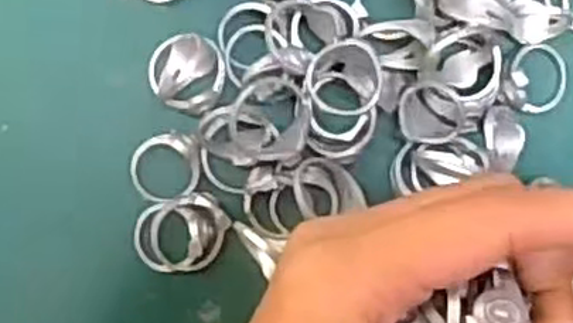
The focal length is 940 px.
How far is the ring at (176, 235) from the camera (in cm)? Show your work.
Endpoints: (133, 230), (230, 229)
Actual span ≈ 2.9 cm
Span in pixels = √((230 − 133)² + (230 − 229)²) = 97 px
Depth = focal length × actual span / span in pixels = 940 × 2.9 / 97 = 28.1 cm
